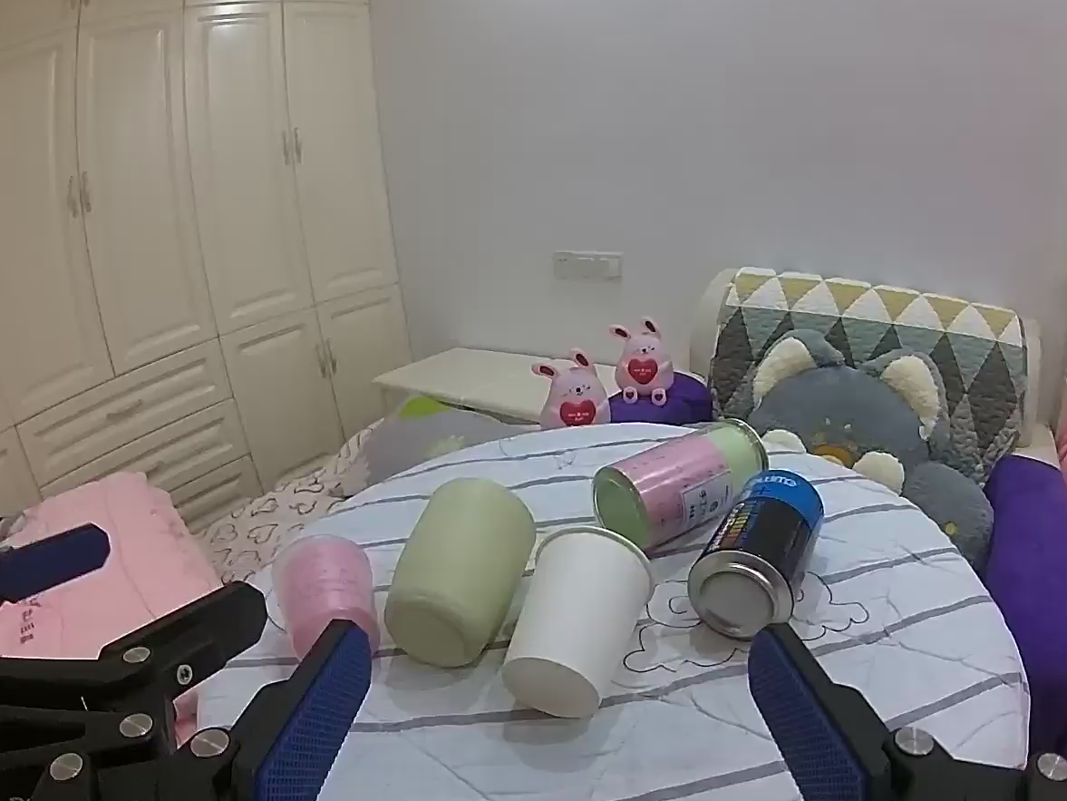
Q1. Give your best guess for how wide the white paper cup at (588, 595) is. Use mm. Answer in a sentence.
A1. Edge to edge, the white paper cup at (588, 595) spans 58 millimeters.

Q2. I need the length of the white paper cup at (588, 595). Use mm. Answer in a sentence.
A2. End to end, the white paper cup at (588, 595) spans about 104 millimeters.

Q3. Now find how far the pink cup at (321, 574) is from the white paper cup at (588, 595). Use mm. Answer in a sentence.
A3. Measured point to point, the white paper cup at (588, 595) and the pink cup at (321, 574) are 159 millimeters apart.

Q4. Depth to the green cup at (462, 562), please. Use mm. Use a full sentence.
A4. The distance from the camera to the green cup at (462, 562) comes out to 307 millimeters.

